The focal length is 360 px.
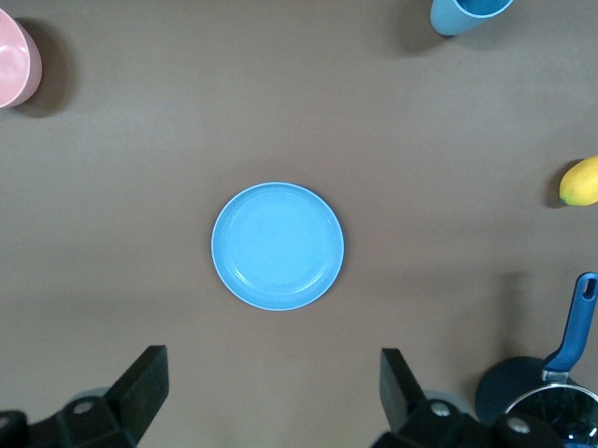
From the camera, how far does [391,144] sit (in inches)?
21.04

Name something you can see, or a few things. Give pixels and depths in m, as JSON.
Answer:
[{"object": "blue plate", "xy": [277, 245], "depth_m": 0.562}]

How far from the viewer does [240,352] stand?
602mm

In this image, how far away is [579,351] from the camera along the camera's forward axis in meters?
0.498

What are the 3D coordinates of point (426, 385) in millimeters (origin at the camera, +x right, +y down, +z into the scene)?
(212, 272, 608)

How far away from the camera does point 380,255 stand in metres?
0.567

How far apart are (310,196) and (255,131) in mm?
126

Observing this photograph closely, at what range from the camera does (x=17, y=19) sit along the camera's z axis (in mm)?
511

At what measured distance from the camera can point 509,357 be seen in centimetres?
59.5

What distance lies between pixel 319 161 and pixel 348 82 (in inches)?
4.74

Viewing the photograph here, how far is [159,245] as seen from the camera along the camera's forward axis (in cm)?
56.9

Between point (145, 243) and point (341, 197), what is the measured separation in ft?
1.036

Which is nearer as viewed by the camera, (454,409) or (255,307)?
(454,409)

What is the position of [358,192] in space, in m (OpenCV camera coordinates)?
(0.086, -0.050, 0.549)

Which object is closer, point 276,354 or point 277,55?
point 277,55

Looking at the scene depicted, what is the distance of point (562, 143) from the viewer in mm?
530

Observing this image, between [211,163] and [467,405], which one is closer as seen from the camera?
[211,163]

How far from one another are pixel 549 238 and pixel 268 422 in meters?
0.553
